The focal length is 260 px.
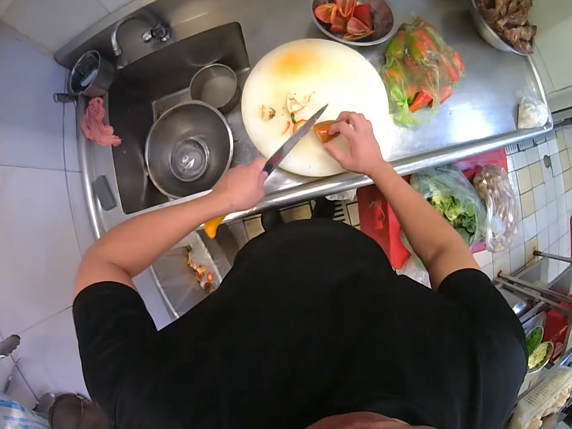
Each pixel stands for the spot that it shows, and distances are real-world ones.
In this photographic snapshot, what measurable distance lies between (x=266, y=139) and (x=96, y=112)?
2.039 ft

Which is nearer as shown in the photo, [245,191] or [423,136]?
[245,191]

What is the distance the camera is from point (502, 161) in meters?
0.87

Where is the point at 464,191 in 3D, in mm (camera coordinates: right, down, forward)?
(625, -71, 768)

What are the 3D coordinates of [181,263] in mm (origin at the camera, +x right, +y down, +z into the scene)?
(-516, 245, 1213)

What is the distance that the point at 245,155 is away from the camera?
102.3 cm

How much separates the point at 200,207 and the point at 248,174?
0.361ft

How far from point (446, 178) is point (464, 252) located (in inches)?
21.71

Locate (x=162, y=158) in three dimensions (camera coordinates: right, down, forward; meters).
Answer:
(-0.502, -0.214, 0.961)

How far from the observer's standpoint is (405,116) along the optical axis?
62.6 centimetres

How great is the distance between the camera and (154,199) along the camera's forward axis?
93.5 centimetres

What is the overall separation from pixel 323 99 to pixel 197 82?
63.9 cm

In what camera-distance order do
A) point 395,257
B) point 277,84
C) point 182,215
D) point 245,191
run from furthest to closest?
point 395,257 → point 277,84 → point 245,191 → point 182,215

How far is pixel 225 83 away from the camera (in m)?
0.94

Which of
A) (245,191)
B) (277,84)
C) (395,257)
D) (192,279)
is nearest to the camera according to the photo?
(245,191)

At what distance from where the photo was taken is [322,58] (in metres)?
0.58

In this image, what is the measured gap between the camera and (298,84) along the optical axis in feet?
1.95

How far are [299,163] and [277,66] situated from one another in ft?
0.84

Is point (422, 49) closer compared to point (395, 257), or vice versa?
point (422, 49)

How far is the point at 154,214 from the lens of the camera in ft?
1.22

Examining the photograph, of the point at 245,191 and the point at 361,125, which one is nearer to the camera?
the point at 245,191

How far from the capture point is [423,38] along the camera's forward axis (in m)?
0.52

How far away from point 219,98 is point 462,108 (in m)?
0.93
